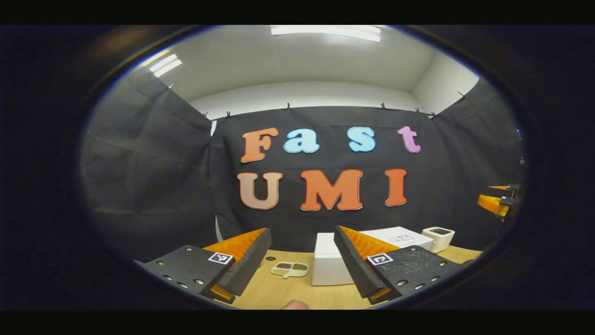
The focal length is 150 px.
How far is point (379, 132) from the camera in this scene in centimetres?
83.6

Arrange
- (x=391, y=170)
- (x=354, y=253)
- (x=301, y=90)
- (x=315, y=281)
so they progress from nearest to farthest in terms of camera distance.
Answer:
(x=354, y=253) < (x=315, y=281) < (x=391, y=170) < (x=301, y=90)

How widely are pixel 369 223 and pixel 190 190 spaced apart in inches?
43.65

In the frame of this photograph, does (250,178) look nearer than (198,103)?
Yes

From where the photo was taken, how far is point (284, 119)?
0.917 meters

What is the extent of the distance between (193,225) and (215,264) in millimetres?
1008

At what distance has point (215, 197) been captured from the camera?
0.938 meters

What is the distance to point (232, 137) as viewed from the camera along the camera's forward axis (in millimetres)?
926

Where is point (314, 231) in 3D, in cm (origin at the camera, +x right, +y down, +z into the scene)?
(9.8, 40.5, 80.2)

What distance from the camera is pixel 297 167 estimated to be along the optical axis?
861 millimetres

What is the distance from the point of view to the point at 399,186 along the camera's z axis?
2.340 feet

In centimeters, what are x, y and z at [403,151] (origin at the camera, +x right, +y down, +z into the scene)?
(65.7, -13.3, 75.6)

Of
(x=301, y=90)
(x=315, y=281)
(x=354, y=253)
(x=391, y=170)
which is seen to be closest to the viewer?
(x=354, y=253)

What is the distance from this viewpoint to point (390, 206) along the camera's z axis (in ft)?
2.296

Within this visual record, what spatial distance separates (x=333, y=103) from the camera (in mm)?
1231

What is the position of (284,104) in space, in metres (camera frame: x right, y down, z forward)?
(-0.130, -0.716, 1.298)

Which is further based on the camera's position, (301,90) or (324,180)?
(301,90)

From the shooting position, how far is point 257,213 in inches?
33.60

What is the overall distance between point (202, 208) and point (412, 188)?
1.365m

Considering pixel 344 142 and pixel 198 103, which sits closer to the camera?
pixel 344 142

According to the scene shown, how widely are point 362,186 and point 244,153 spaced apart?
75.8cm

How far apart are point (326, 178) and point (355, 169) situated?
7.36 inches

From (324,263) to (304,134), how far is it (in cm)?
77.9
